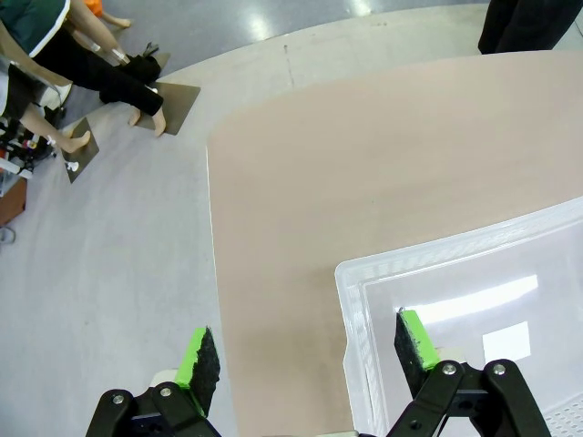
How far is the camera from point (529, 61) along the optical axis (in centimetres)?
29.5

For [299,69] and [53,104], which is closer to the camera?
[299,69]

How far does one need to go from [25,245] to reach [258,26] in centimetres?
189.4

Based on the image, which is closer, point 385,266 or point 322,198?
point 385,266

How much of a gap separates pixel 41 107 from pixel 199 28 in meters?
1.127

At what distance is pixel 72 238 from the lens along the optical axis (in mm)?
1483

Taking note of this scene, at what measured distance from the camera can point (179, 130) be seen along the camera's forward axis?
4.732ft

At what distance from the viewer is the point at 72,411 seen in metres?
1.274

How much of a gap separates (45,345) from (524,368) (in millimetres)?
2060

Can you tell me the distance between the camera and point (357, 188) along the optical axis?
0.317 m

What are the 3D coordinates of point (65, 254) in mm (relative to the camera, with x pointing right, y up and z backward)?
(-1210, -167, -1478)

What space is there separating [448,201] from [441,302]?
0.314ft

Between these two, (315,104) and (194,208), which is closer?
(315,104)

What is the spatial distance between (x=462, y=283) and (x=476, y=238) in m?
0.076

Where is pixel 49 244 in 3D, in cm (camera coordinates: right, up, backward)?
(-137.8, -12.1, -153.2)

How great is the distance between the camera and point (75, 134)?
166.2 cm

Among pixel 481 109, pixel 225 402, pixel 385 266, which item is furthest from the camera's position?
pixel 225 402

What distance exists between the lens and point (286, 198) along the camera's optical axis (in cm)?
33.3

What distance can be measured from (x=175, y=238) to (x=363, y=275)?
1188mm

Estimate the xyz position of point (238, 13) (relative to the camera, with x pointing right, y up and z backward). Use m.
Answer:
(-0.293, 1.162, -1.559)

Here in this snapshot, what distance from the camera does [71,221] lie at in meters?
1.512

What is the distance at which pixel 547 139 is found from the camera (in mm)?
275

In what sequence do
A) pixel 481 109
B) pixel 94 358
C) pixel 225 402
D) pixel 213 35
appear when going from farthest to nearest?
pixel 213 35 > pixel 94 358 > pixel 225 402 > pixel 481 109
